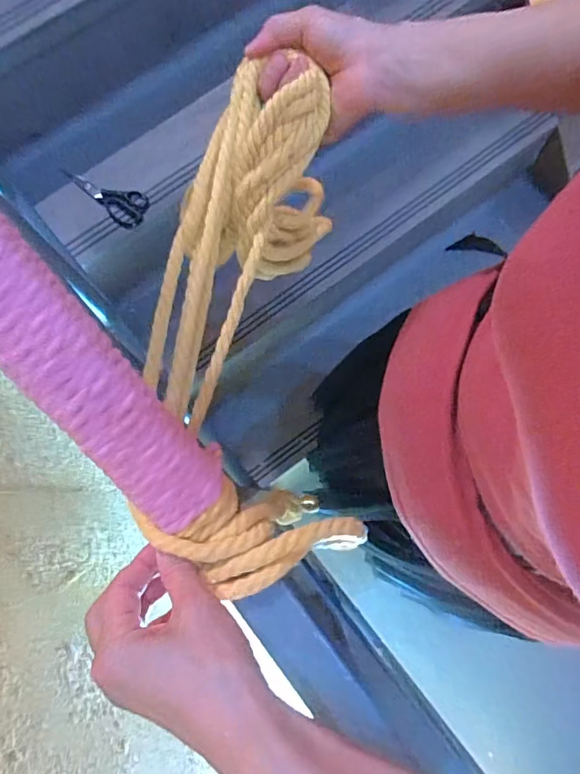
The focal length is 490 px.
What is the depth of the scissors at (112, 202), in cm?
88.1
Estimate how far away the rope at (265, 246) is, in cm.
40.9
